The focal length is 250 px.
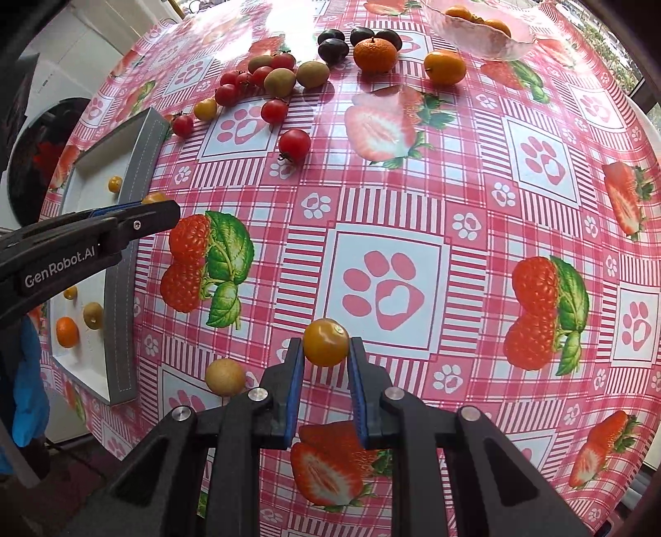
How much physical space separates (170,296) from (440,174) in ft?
0.723

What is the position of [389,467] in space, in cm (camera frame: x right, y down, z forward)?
(4.4, 12.4, 13.2)

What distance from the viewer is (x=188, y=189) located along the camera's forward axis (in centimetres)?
18.5

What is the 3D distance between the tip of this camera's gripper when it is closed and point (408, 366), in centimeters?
5.1

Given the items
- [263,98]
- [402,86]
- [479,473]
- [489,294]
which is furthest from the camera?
[263,98]

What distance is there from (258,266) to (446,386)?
143 mm

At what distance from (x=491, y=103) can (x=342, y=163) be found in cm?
15.1

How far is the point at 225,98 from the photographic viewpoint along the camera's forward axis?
0.176 meters

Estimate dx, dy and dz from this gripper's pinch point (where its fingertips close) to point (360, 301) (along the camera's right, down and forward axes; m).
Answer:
(0.020, -0.025, 0.019)

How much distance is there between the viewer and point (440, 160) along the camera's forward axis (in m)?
0.147

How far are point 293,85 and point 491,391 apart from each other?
273 mm

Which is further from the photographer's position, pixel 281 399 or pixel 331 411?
pixel 331 411

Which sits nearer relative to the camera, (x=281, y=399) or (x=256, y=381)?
(x=281, y=399)

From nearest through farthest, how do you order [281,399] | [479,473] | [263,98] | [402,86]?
[479,473], [281,399], [402,86], [263,98]

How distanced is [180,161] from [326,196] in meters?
0.152

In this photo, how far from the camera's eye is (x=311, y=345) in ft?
0.360

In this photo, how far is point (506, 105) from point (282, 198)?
0.216m

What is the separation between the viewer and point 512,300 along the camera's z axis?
130 mm

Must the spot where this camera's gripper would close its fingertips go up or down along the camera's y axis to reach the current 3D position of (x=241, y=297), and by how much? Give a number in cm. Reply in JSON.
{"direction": "up", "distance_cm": 2.6}

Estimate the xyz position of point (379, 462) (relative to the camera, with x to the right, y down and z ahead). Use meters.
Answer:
(0.037, 0.119, 0.133)

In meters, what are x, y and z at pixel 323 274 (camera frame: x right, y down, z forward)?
(0.000, -0.005, 0.155)

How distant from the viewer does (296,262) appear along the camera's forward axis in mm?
159

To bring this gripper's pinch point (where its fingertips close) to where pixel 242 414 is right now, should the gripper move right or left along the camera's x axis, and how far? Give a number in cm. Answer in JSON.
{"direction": "left", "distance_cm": 2.4}

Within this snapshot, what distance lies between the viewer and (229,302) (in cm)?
16.6

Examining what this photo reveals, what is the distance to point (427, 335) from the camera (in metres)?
0.139

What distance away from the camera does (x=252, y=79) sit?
17.0cm

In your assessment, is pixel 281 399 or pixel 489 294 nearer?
pixel 281 399
